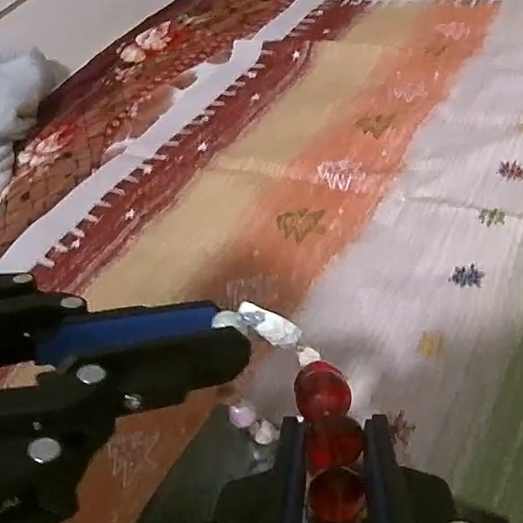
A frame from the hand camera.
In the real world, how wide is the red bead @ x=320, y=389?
Approx. 1.3 centimetres
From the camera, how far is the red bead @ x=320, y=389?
Approx. 12.7 centimetres
